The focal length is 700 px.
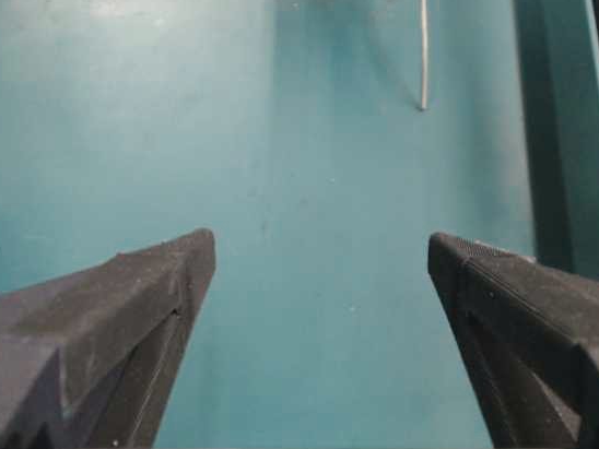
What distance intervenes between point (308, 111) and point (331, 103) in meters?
0.010

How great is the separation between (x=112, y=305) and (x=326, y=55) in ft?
0.669

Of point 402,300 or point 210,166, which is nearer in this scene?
point 402,300

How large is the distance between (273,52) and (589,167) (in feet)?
0.447

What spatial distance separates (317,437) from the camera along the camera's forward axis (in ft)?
0.752

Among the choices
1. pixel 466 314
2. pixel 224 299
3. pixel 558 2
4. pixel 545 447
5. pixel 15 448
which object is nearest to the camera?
pixel 15 448

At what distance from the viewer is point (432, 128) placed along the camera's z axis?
279 millimetres

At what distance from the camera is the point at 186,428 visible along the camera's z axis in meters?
0.229

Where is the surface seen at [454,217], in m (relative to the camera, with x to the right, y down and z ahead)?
(0.058, -0.002, 0.262)

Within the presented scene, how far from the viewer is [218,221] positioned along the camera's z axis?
0.854 feet

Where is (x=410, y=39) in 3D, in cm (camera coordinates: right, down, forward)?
(4.8, -7.9, 29.7)

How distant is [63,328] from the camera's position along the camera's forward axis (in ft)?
0.335

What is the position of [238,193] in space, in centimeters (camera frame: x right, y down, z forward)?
(-2.3, -1.2, 26.5)

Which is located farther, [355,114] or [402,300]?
[355,114]

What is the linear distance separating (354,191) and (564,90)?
0.101m

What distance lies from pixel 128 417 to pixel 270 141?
0.167 m

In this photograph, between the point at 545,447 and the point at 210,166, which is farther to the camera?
the point at 210,166

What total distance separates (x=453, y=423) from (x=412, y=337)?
0.032m

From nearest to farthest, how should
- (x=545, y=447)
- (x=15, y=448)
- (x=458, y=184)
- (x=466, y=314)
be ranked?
(x=15, y=448), (x=545, y=447), (x=466, y=314), (x=458, y=184)

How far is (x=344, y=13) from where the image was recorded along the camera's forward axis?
0.302m

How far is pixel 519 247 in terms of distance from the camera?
258 mm

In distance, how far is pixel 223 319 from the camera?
245 mm

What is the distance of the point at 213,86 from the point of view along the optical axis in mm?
285
